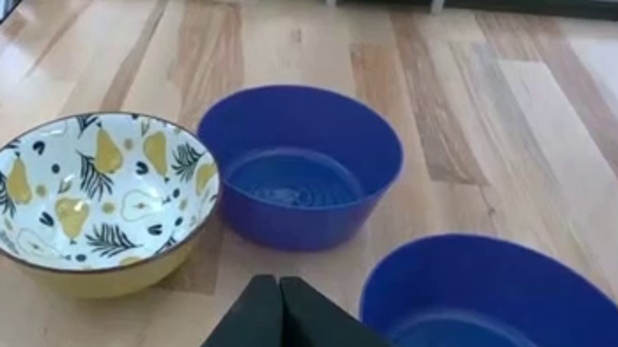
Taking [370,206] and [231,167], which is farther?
[231,167]

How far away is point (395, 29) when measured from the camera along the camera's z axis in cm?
58.1

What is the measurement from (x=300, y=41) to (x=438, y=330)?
31.9 cm

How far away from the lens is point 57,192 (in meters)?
0.302

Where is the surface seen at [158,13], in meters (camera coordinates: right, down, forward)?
(-0.147, -0.156, 0.551)

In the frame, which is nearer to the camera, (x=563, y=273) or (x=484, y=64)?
(x=563, y=273)

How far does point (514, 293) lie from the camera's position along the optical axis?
0.970 feet

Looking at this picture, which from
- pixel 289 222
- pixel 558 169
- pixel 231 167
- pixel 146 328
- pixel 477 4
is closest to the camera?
pixel 146 328

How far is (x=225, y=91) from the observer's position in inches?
17.98

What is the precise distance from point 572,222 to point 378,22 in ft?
0.941

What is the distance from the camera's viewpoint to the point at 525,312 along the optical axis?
29.7 centimetres

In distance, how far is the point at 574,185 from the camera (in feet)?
1.373

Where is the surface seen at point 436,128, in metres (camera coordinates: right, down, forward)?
(0.093, -0.033, 0.451)

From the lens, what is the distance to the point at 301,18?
0.577 m

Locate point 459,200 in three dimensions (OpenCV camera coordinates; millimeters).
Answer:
(95, 18, 388)

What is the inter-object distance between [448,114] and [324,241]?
0.194 meters

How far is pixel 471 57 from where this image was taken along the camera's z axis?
55.0cm

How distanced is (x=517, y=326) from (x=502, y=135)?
19.1cm

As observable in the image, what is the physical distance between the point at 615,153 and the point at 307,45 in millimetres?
258

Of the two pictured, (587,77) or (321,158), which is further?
(587,77)

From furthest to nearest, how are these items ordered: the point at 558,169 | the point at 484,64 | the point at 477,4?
1. the point at 477,4
2. the point at 484,64
3. the point at 558,169

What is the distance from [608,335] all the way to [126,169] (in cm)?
25.0

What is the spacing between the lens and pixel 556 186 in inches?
16.30
